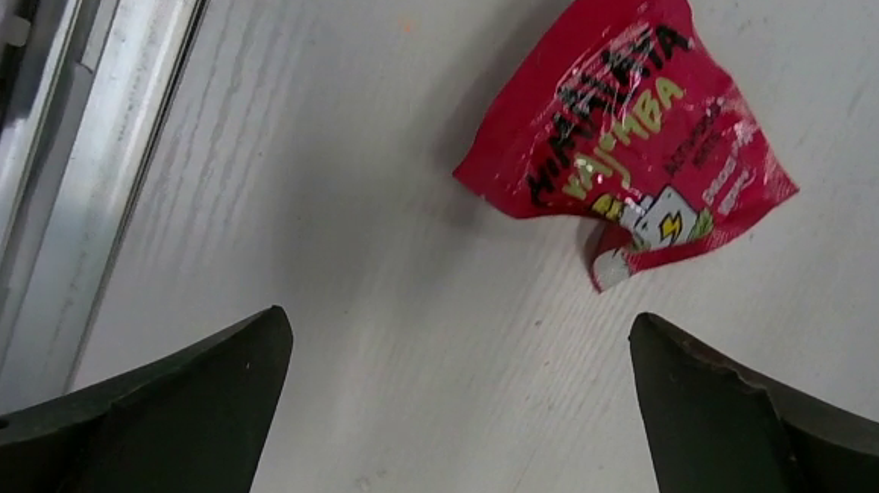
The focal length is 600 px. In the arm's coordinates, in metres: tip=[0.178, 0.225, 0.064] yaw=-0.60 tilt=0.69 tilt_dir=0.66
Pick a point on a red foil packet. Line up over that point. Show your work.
Red foil packet: at (620, 125)
Where the gripper would land: (426, 272)
Error right in the image: about 0.057 m
Error up in the image: about 0.048 m
Image right, in the arm's axes = (cos(yaw), sin(yaw)) = (cos(-0.60), sin(-0.60)) = (0.825, -0.565)
Image up, in the arm's axes = (-sin(yaw), cos(yaw)) = (0.565, 0.825)
Move = error right * image right + error up * image up = 0.057 * (0.825, -0.565) + 0.048 * (0.565, 0.825) = (0.074, 0.007) m
New position = tip + move = (0.178, 0.225) + (0.074, 0.007) = (0.252, 0.232) m
Length of the move = sqrt(0.074^2 + 0.007^2) = 0.074 m
Lined up before the move (within 0.02 m)? 0.074 >= 0.02, so no
